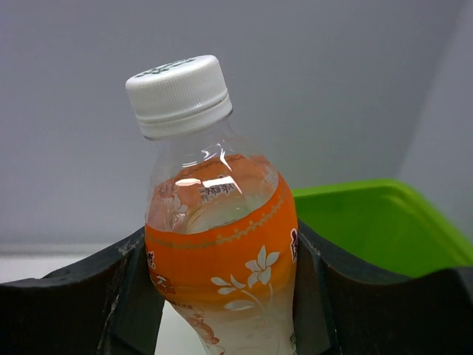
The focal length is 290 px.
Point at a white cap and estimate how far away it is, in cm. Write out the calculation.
Location: (178, 97)
Edge pixels: (135, 110), (225, 84)
Apparent size = √((225 - 135)² + (110 - 84)²) = 94 px
Physical size ≈ 3.1 cm
Distance = focal length · physical size / apparent size = 290 · 3.1 / 94 = 9.6 cm
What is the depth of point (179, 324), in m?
0.665
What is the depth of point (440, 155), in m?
0.511
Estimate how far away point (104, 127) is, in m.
0.584
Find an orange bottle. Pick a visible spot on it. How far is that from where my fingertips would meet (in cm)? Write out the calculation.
Where the fingertips would meet: at (227, 217), depth ≈ 14.9 cm
Orange bottle: at (220, 229), depth ≈ 8.9 cm
Ahead = object depth - fingertip depth = 8.9 - 14.9 = -6.0 cm
Right of the fingertips ≈ 0.0 cm
Down from the fingertips ≈ -0.4 cm
Straight-line distance = √(ahead² + right² + down²) = √((-6.0)² + 0.0² + (-0.4)²) = 6.0 cm
